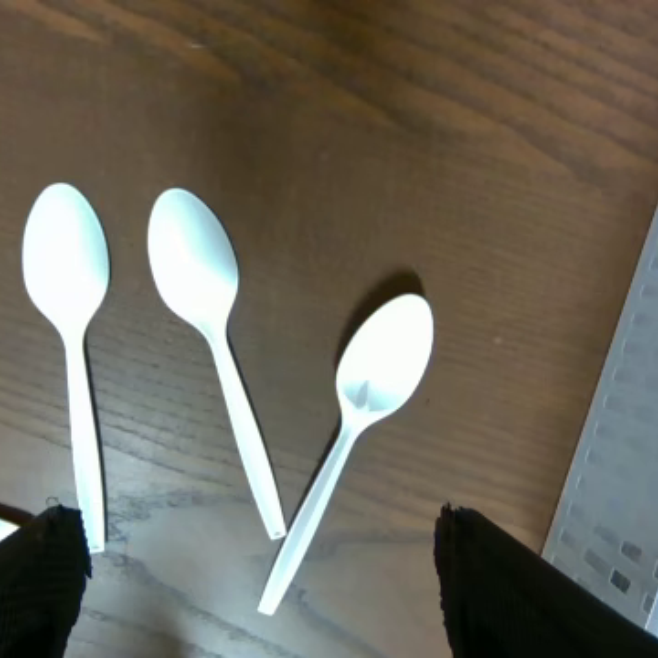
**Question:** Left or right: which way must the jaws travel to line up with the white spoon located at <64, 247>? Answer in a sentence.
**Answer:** For alignment with the white spoon located at <64, 247>, the direction of travel is left.

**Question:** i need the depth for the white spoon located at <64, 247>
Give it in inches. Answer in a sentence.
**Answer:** Relative to the camera, the white spoon located at <64, 247> sits at a depth of 10.3 inches.

